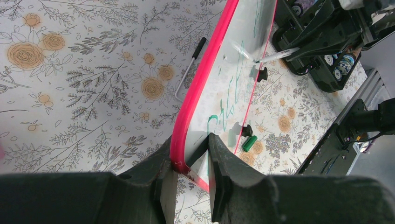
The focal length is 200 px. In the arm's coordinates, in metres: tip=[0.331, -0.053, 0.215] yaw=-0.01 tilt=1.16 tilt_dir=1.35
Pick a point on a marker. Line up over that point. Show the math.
Marker: at (279, 54)
Where the gripper would land: (195, 139)
Error right in the image ≈ 0.188 m
Error up in the image ≈ 0.156 m
Image right, in the arm's axes = (cos(yaw), sin(yaw)) = (cos(-0.01), sin(-0.01)) = (1.000, -0.010)
Image up, in the arm's axes = (-sin(yaw), cos(yaw)) = (0.010, 1.000)
Move = error right · image right + error up · image up = 0.188 · (1.000, -0.010) + 0.156 · (0.010, 1.000) = (0.190, 0.154) m
Goal = tip + move = (0.331, -0.053) + (0.190, 0.154) = (0.521, 0.101) m
Distance to move = √(0.190² + 0.154²) = 0.245 m
Lined up to begin with (within 0.02 m)? 0.245 ≥ 0.02, so no
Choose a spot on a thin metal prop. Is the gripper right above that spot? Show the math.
Thin metal prop: at (199, 48)
Where the gripper would land: (195, 139)
Error right in the image ≈ 0.093 m
Error up in the image ≈ 0.204 m
Image right, in the arm's axes = (cos(yaw), sin(yaw)) = (cos(-0.01), sin(-0.01)) = (1.000, -0.010)
Image up, in the arm's axes = (-sin(yaw), cos(yaw)) = (0.010, 1.000)
Move = error right · image right + error up · image up = 0.093 · (1.000, -0.010) + 0.204 · (0.010, 1.000) = (0.095, 0.203) m
Goal = tip + move = (0.331, -0.053) + (0.095, 0.203) = (0.426, 0.150) m
Distance to move = √(0.095² + 0.203²) = 0.224 m
Lined up (within 0.02 m)? 0.224 ≥ 0.02, so no
